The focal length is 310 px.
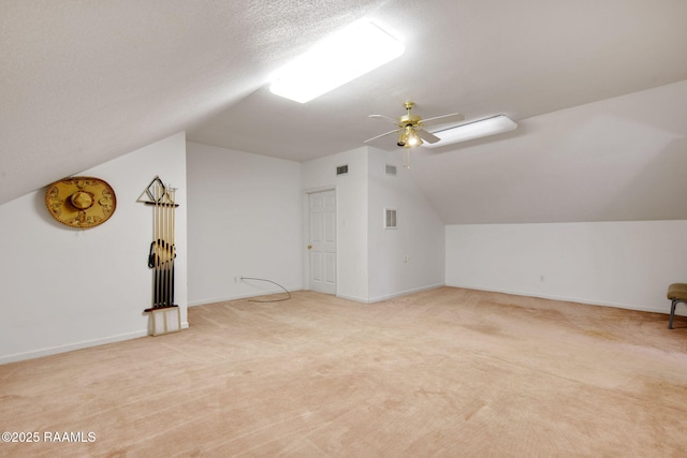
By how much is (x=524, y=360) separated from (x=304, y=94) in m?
3.31

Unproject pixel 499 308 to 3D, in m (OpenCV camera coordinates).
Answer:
(2.52, 1.28, 5.02)

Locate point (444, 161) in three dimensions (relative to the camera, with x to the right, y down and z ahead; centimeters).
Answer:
(174, -116, 534)

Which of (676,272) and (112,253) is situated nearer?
(112,253)

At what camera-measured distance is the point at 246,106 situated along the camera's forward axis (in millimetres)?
3576

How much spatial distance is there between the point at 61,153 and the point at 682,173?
6548mm

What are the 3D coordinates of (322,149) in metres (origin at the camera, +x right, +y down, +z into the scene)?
(-0.37, -1.40, 5.49)

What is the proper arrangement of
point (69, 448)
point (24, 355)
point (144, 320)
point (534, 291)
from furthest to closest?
point (534, 291), point (144, 320), point (24, 355), point (69, 448)

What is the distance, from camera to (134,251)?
3652mm

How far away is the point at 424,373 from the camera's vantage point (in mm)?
2686

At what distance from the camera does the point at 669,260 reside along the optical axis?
4.62 m

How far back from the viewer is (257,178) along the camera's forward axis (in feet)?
19.3

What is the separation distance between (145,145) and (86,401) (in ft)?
8.73

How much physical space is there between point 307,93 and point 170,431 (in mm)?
2869

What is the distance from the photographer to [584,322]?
167 inches

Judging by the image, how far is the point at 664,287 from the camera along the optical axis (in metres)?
4.63

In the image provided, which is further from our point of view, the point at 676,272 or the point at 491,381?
the point at 676,272

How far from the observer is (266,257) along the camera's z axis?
600 centimetres

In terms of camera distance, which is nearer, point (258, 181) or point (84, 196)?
point (84, 196)

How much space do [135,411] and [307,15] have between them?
275 centimetres

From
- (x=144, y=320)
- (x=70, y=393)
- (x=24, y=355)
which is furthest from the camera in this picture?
(x=144, y=320)

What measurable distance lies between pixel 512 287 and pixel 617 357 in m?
3.18

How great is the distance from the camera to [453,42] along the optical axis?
7.77 ft
